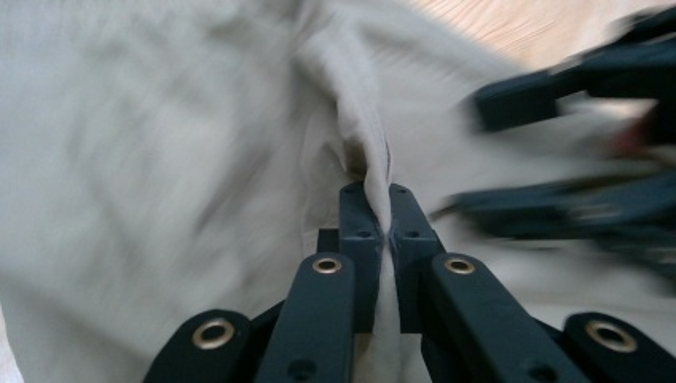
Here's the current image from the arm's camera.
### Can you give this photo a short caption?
Robot gripper pinching pale fabric

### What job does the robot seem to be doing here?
It seems to be handling a piece of fabric, perhaps to fold or straighten it.

### how far away is the cloth near [161, 160] from the camera in this shot
about 0.16 meters

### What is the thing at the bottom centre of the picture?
It is a dark robotic gripper with two jaws.

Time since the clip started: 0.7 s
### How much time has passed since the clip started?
0.7 seconds have passed since the clip started.

